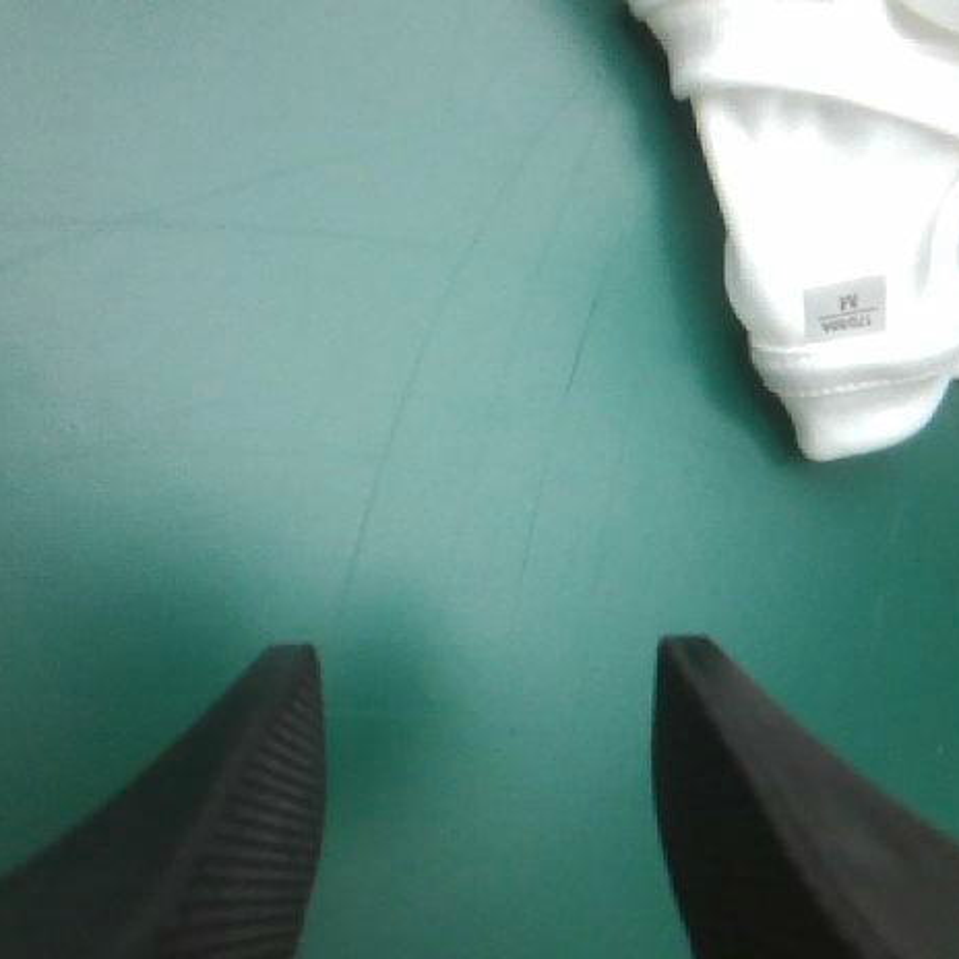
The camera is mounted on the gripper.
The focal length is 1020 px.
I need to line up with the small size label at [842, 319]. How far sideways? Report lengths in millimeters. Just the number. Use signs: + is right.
77
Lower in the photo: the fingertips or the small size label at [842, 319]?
the fingertips
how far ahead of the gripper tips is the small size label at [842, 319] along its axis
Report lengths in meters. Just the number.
0.115
